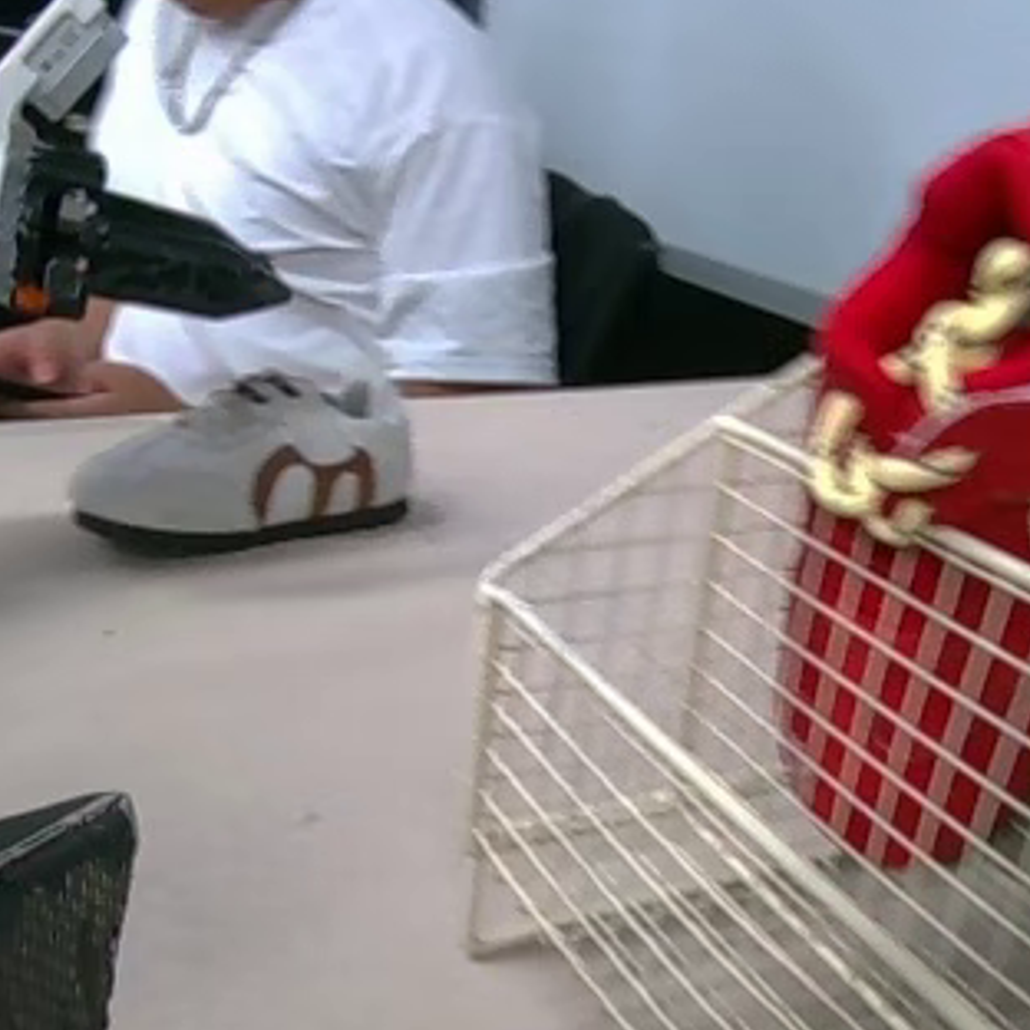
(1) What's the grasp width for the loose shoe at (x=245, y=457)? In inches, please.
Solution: about 2.8 inches
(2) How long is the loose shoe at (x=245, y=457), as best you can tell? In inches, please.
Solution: about 5.8 inches
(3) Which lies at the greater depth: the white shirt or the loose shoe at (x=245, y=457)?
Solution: the white shirt
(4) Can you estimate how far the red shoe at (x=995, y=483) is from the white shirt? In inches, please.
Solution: about 33.8 inches
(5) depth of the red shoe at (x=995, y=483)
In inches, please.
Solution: about 9.4 inches
